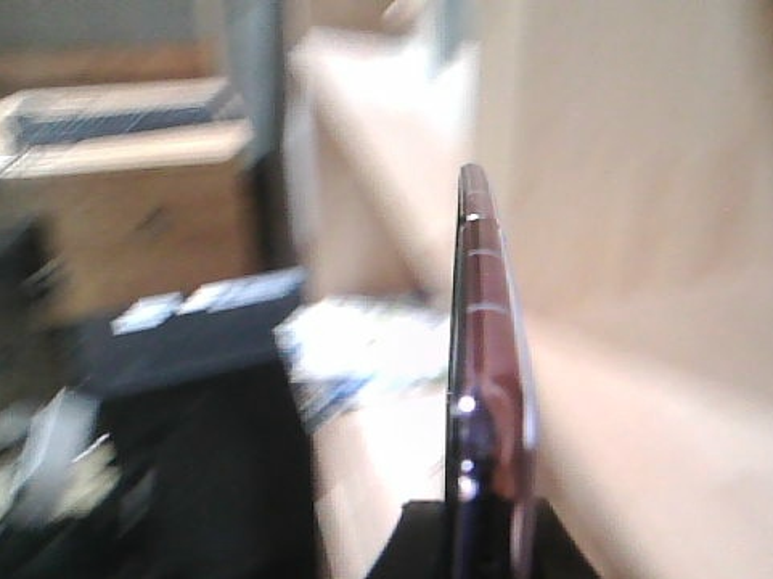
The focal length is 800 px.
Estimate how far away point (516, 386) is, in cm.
9.2
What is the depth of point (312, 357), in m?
0.922
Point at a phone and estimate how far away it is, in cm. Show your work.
Pixel: (492, 410)
Opposite edges: (446, 467), (533, 470)
Size in pixels = sqrt((533 - 446)^2 + (470 - 467)^2) = 87 px
Actual size ≈ 1.0 cm
Distance from the camera = focal length * actual size / size in pixels = 800 * 1.0 / 87 = 9.2 cm
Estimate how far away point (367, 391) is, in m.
0.876
